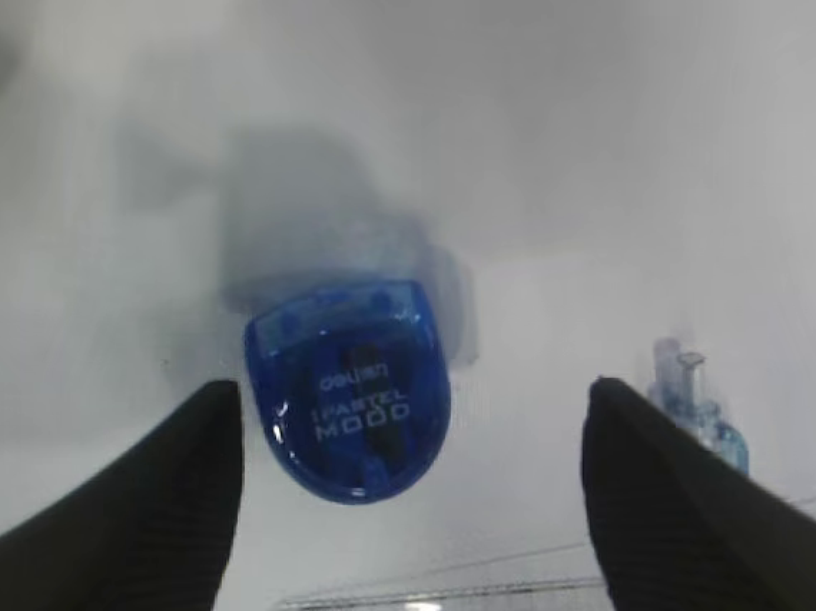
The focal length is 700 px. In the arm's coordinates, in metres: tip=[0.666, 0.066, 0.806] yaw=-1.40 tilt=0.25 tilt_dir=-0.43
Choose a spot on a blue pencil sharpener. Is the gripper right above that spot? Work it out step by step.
Blue pencil sharpener: at (351, 412)
Where the gripper would land: (408, 409)
Offset right in the picture ≈ -0.010 m
Offset up in the picture ≈ 0.000 m
Picture right, in the arm's axes = (cos(yaw), sin(yaw)) = (cos(-1.40), sin(-1.40)) = (0.170, -0.985)
Picture up, in the arm's axes = (-sin(yaw), cos(yaw)) = (0.985, 0.170)
Move = offset right × picture right + offset up × picture up = -0.010 × (0.170, -0.985) + 0.000 × (0.985, 0.170) = (-0.002, 0.010) m
Target = tip + move = (0.666, 0.066) + (-0.002, 0.010) = (0.664, 0.076) m
Length of the move = √((-0.002)² + 0.010²) = 0.010 m
Lined up (within 0.02 m)? 0.010 < 0.02, so yes
